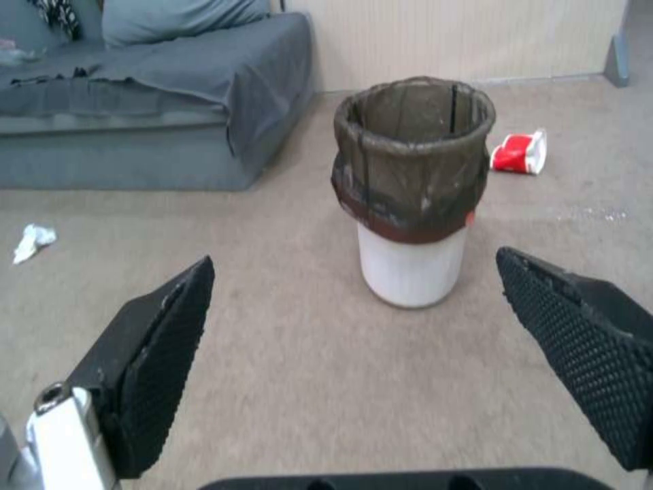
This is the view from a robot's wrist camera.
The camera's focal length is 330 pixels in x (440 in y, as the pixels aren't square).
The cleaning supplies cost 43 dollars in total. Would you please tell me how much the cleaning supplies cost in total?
The cleaning supplies cost 43 dollars in total.

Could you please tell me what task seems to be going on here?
Picking up litter

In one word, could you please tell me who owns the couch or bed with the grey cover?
Unknown

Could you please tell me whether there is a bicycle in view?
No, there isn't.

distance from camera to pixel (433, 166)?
494 millimeters, roughly.

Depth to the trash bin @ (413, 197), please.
That's 516 millimeters.

